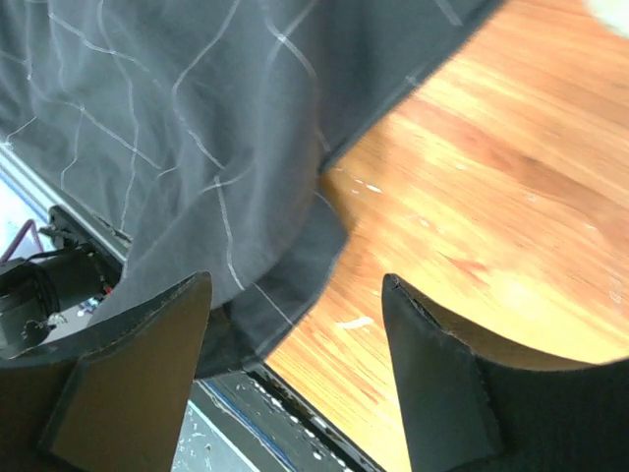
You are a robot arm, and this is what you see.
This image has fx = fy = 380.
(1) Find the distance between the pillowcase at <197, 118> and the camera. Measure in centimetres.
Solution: 27.7 cm
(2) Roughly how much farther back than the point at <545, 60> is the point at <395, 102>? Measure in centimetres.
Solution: 3.9 cm
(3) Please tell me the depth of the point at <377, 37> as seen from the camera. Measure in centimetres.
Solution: 20.5 cm
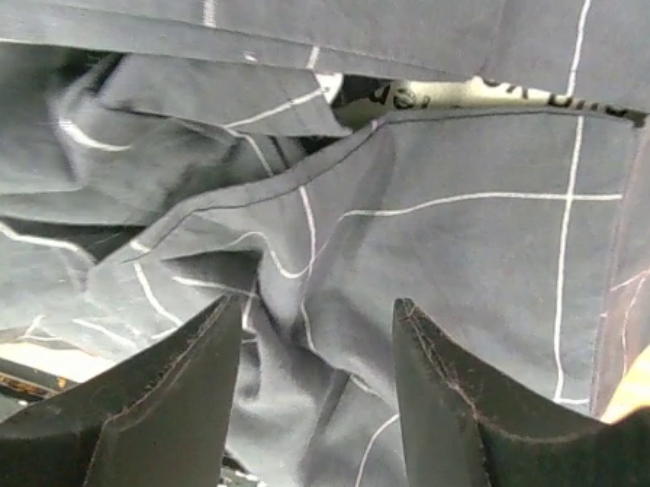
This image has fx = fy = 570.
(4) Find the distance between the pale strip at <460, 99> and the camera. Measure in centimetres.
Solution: 18.5 cm
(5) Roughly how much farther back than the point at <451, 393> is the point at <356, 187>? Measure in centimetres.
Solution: 10.5 cm
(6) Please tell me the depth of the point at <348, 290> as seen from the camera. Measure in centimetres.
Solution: 21.2 cm
